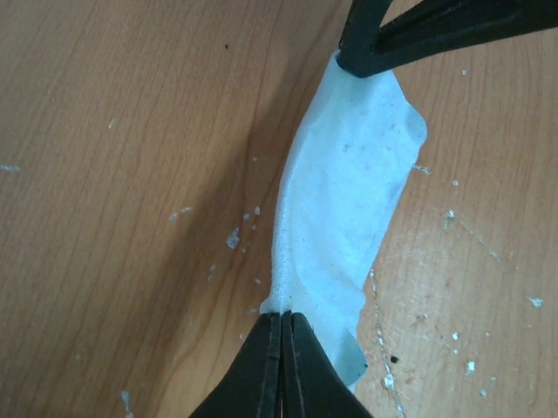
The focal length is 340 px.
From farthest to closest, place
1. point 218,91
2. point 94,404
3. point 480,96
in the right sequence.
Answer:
point 480,96
point 218,91
point 94,404

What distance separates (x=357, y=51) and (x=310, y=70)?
0.119 feet

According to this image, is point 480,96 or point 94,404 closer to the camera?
point 94,404

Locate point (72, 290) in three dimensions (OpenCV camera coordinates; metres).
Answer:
(-0.082, 0.032, 0.136)

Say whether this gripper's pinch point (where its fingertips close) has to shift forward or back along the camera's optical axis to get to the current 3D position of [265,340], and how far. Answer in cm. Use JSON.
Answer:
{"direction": "back", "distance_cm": 2.0}

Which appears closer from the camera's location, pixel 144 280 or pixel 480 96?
pixel 144 280

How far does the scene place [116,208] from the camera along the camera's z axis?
0.14 metres

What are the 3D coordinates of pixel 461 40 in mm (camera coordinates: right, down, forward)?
(64, -59, 117)

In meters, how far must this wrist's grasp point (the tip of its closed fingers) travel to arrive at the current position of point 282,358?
0.02

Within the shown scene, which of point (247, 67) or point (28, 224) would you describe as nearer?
point (28, 224)

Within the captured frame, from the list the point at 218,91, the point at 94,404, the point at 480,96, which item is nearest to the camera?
the point at 94,404

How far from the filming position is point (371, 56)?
0.451ft

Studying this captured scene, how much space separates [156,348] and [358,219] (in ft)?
0.33

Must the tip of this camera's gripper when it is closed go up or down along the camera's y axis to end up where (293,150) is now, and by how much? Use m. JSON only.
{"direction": "up", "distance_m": 0.059}

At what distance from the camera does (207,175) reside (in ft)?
0.50

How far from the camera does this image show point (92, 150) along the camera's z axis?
0.15 meters

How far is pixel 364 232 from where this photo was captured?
0.15 m

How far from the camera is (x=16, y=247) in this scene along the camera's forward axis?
0.14 m

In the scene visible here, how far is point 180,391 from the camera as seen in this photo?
0.445 ft

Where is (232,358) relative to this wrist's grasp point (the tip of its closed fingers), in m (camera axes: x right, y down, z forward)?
(-0.019, 0.027, 0.046)

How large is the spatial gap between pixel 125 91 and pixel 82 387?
125 millimetres

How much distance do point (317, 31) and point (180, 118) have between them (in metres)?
0.08

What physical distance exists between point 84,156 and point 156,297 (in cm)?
6.8

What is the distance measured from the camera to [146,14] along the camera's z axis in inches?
6.40

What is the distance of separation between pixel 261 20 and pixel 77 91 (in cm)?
9.4

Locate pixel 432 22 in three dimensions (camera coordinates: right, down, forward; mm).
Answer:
(57, -69, 123)

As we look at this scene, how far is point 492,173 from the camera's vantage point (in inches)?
6.89
